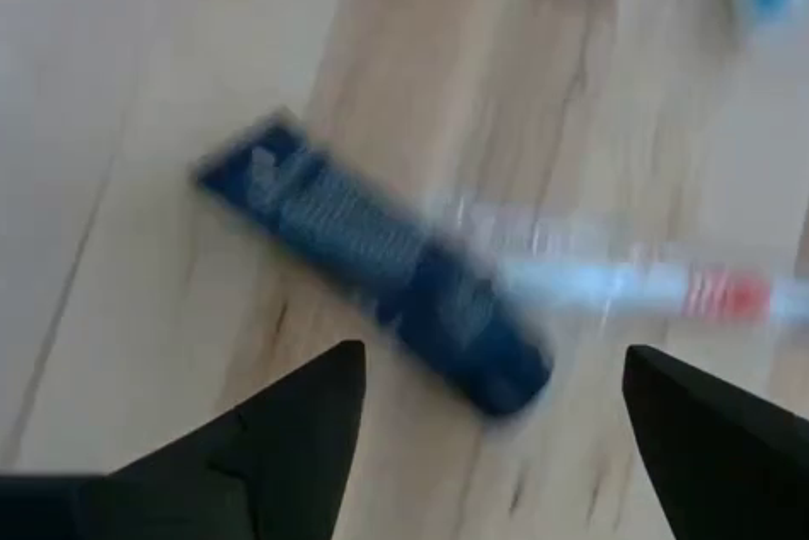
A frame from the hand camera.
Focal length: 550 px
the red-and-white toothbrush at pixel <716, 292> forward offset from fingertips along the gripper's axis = 67 millimeters
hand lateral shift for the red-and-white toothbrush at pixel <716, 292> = right by 77 millimeters
